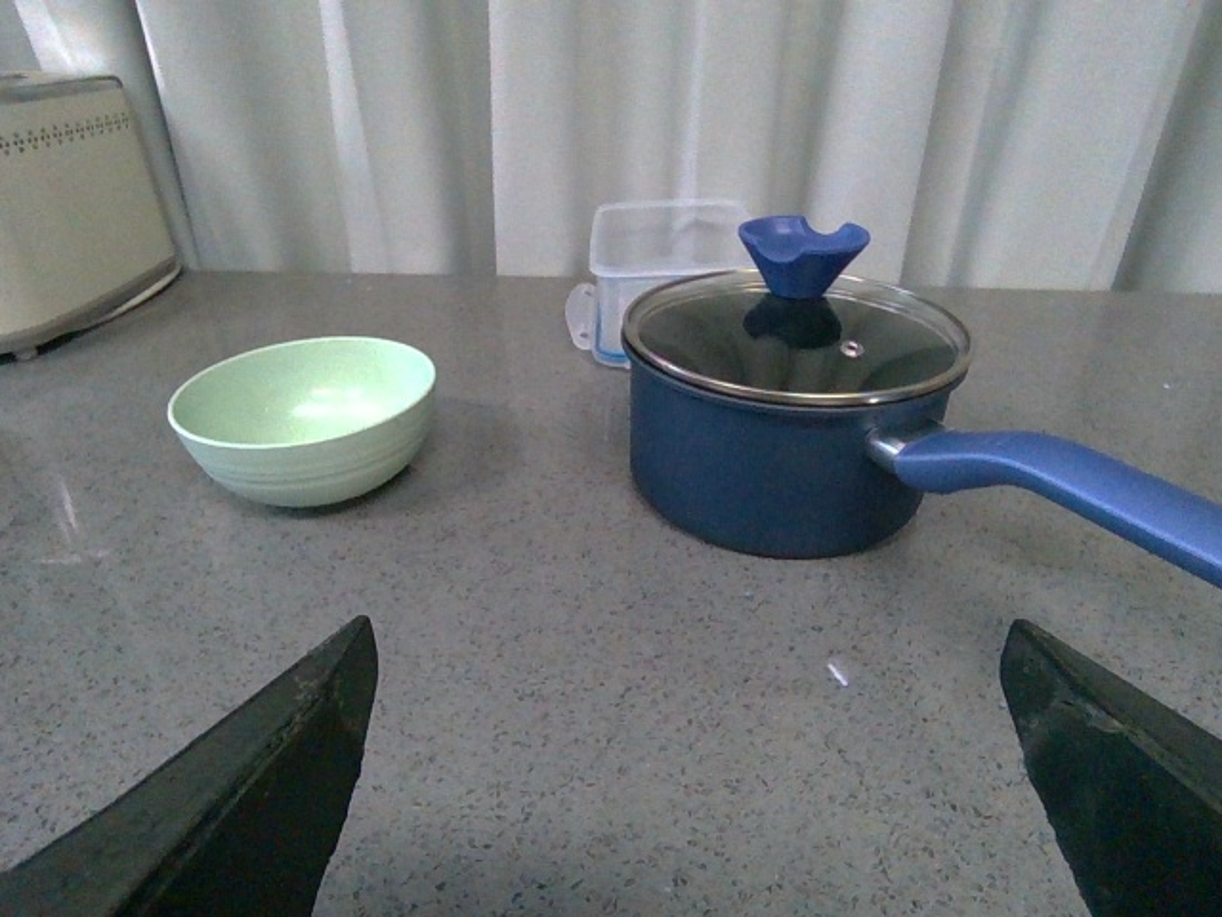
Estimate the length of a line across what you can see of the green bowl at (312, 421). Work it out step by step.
True size ≈ 12.6 cm
Edges: (168, 421), (430, 421)
Apparent size = 430 - 168 = 262 px
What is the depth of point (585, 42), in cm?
65.2
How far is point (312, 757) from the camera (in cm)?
8.2
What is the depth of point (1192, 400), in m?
0.519
